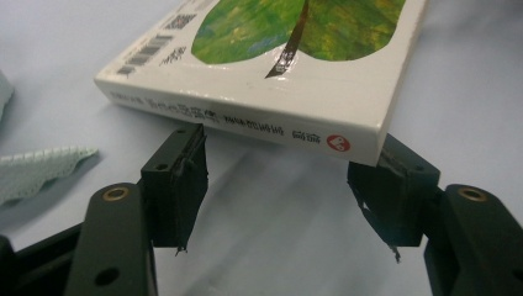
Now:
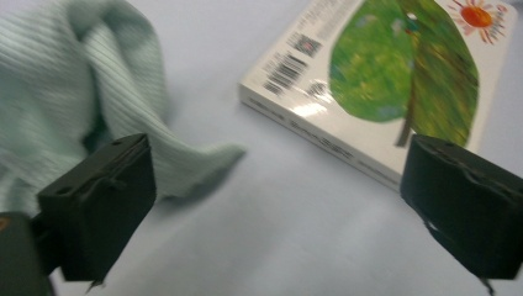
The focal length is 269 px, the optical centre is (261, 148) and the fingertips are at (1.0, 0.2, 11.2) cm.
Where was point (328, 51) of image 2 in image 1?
[204, 16]
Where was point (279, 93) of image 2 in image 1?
[130, 73]
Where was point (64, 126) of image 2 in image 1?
out of view
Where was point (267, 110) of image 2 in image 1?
[127, 99]
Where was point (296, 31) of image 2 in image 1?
[173, 14]
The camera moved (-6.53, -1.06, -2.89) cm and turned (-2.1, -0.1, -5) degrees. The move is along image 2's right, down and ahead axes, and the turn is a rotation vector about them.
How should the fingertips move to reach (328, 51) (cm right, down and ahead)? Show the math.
Match in image 1: (204, 16)
Lens distortion: small
Corrected for the turn = (204, 16) rotated by (2.1, 0.1, 5) degrees = (216, -1)
Disparity in x = 216 - 328 = -112 px
Pixels from centre = 216 - 261 = -45 px
Depth = (focal length × move right - pixels from centre × move ahead) / disparity = (269 × (-6.53) - (-45) × (-2.89)) / (-112) = (-1756.57 - 130.05) / (-112) = -1886.62 / (-112) = 16.8 cm
Right of the camera = (x - centre x) × depth / focal length = (328 - 261) × 16.8 / 269 = 4.2 cm
Down from the camera = (y - centre y) × depth / focal length = (51 - 148) × 16.8 / 269 = -6.1 cm
Offset = (right, down, depth) - fingertips = (4.2, -6.1, 16.8) - (1.0, 0.2, 11.2) = (3.2, -6.3, 5.6) cm
Between the fingers? no
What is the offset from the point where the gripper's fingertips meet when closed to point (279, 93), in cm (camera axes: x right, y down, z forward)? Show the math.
Match in image 1: (130, 73)
Lens distortion: small
Corrected for the turn = (130, 73) rotated by (2.1, 0.1, 5) degrees = (137, 51)
Disparity in x = 137 - 279 = -142 px
Pixels from centre = 137 - 261 = -124 px
Depth = (focal length × move right - pixels from centre × move ahead) / disparity = (269 × (-6.53) - (-124) × (-2.89)) / (-142) = (-1756.57 - 358.36) / (-142) = -2114.93 / (-142) = 14.9 cm
Right of the camera = (x - centre x) × depth / focal length = (279 - 261) × 14.9 / 269 = 1.0 cm
Down from the camera = (y - centre y) × depth / focal length = (93 - 148) × 14.9 / 269 = -3.0 cm
Offset = (right, down, depth) - fingertips = (1.0, -3.0, 14.9) - (1.0, 0.2, 11.2) = (0.0, -3.2, 3.7) cm
Between the fingers? no
